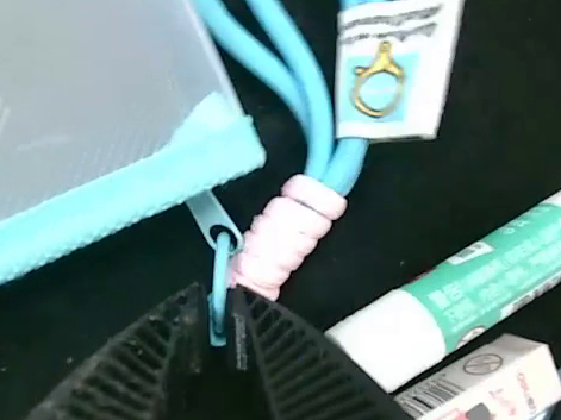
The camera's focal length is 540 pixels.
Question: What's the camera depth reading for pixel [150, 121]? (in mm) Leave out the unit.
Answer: 130

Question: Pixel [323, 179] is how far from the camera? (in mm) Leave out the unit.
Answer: 131

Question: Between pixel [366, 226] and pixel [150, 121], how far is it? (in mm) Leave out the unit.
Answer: 62

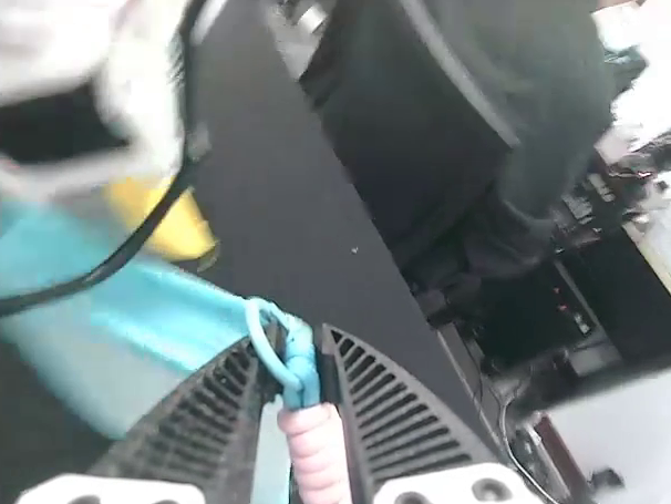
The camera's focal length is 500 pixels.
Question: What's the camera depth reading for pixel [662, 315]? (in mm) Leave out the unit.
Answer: 1328

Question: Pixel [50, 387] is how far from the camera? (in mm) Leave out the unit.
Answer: 305

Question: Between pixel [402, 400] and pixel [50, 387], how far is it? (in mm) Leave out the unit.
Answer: 281

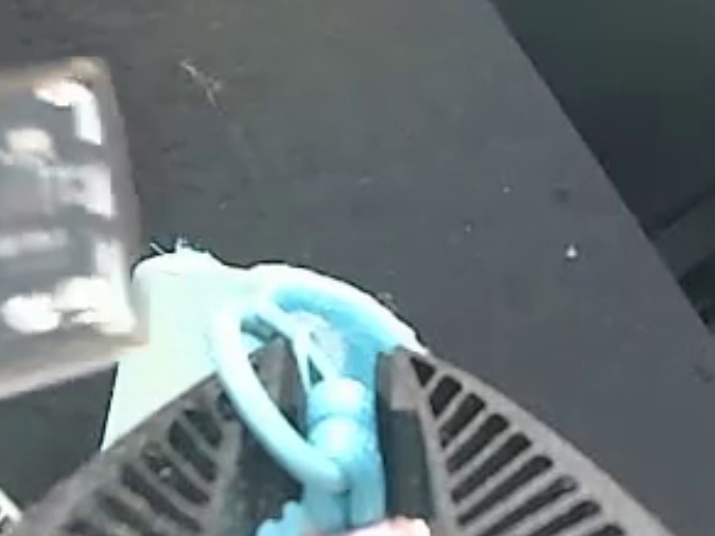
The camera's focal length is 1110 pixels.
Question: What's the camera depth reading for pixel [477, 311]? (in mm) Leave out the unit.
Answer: 455

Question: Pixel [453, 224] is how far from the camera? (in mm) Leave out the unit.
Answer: 474

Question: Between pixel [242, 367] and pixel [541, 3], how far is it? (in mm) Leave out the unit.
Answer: 682

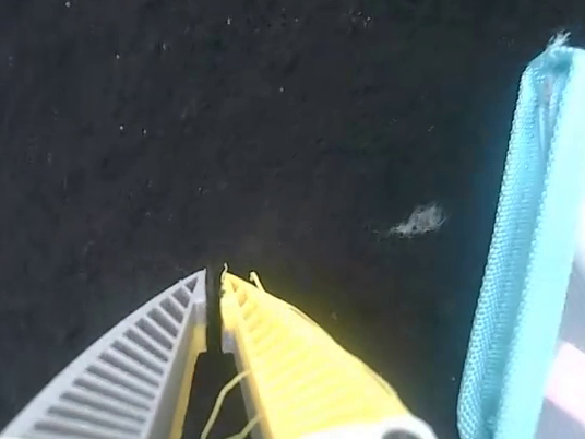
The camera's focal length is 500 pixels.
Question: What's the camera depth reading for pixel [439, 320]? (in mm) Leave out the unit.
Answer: 145

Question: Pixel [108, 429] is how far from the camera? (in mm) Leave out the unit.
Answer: 79

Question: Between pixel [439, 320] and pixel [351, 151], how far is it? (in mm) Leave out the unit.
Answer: 54

